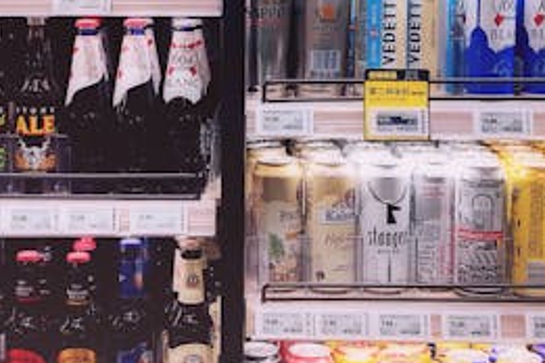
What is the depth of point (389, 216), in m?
2.238
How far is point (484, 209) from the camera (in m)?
2.219
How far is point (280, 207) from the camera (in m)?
2.221
